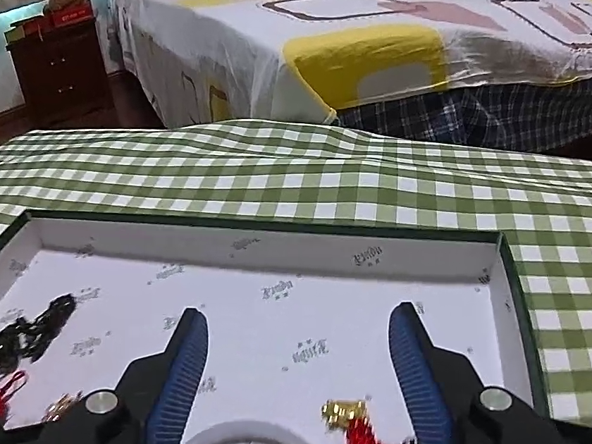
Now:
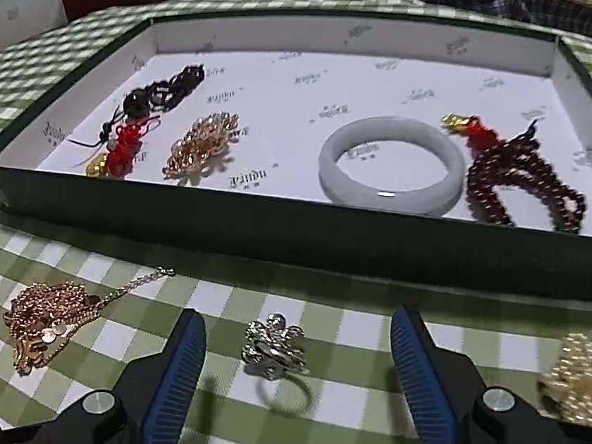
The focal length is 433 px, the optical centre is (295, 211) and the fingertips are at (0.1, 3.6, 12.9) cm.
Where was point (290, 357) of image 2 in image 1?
out of view
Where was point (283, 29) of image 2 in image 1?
[160, 239]
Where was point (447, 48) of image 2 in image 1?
[355, 260]
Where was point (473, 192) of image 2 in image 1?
out of view
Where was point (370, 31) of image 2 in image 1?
[259, 244]
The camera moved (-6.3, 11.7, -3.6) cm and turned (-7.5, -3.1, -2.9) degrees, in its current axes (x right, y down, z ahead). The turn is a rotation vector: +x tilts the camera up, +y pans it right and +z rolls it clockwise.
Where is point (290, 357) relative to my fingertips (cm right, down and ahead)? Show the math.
Match in image 1: out of view, so can't triangulate
Estimated depth ~ 13.4 cm
Right of the camera ~ -0.2 cm
Down from the camera ~ 4.7 cm
From the fingertips = (right, down, depth) - fingertips = (-0.2, 4.7, 13.4) - (0.1, 3.6, 12.9) = (-0.3, 1.1, 0.5) cm
Between the fingers? maybe
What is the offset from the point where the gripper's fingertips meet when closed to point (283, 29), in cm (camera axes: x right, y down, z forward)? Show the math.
Match in image 1: (160, 239)
Lens distortion: too large to triangulate
Estimated depth ~ 31.1 cm
Right of the camera ~ -0.9 cm
Down from the camera ~ -13.9 cm
From the fingertips = (right, down, depth) - fingertips = (-0.9, -13.9, 31.1) - (0.1, 3.6, 12.9) = (-1.0, -17.5, 18.2) cm
Between the fingers? no
